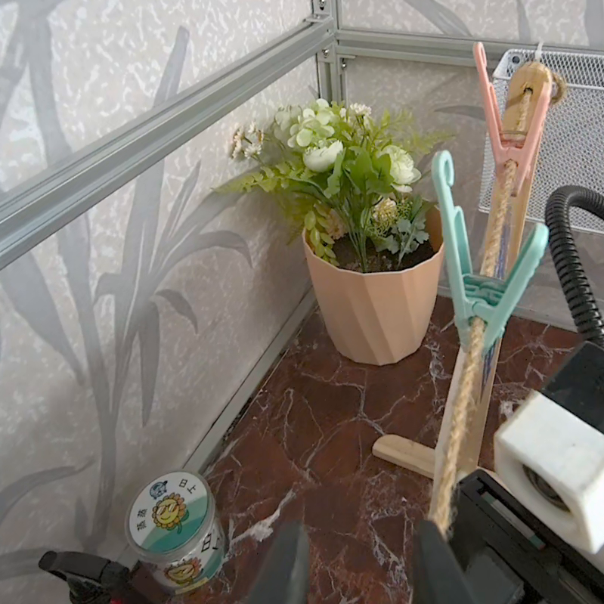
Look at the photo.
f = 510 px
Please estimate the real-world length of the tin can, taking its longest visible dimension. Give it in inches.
about 4.3 in
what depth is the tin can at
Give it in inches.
about 19.0 in
